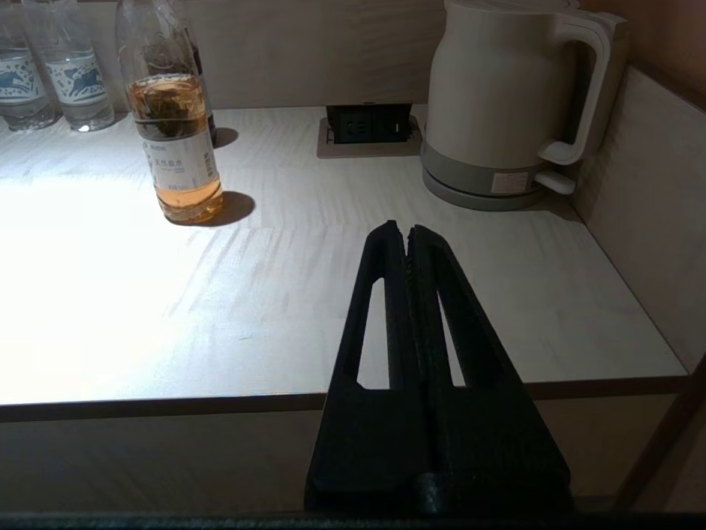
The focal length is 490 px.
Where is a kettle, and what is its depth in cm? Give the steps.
Position in the image: (494, 153)
Edges: (430, 86), (607, 119)
Span in the image = √((607 - 430)² + (119 - 86)²) = 180 px
True span ≈ 16.8 cm
Depth = focal length · true span / span in the image = 490 · 16.8 / 180 = 45.7 cm
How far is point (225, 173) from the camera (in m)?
0.570
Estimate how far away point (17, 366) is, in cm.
34.2
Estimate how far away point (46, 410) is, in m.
0.317
